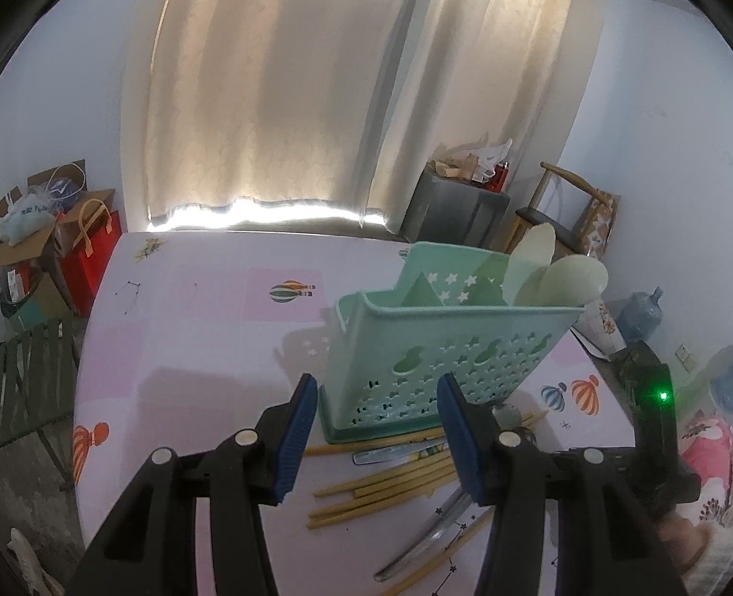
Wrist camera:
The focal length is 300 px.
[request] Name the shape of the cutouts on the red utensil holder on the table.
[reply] The holder is mint green; its cutouts include stars.
[request] Is the wooden chair @ (573, 179) more distant from the camera than 0.6 m?
[reply] yes
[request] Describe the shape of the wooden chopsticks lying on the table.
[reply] They are long, thin, straight sticks.
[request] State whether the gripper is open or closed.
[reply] The gripper is open, with its two fingers spread apart.
[request] How far off is the spot at pixel (495, 207) from whoever took this picture?
[reply] 1.6 m
